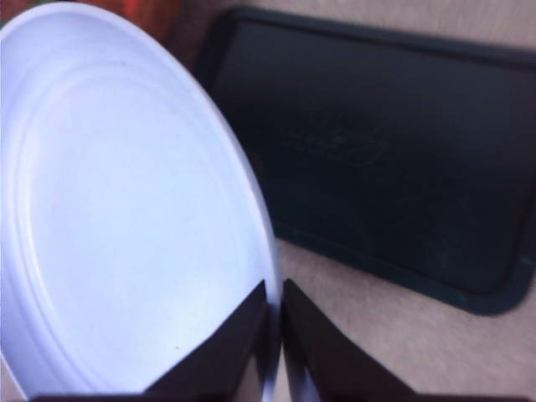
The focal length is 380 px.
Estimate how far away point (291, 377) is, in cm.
10.2
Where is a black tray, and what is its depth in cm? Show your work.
Location: (388, 141)
Edges: (349, 263), (386, 31)
Span in the image = sqrt((386 - 349)^2 + (263 - 31)^2) = 235 px
True span: about 16.2 cm
Distance = focal length * true span / span in the image = 380 * 16.2 / 235 = 26.2 cm
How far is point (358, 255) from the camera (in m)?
0.25
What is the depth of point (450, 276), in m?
0.23
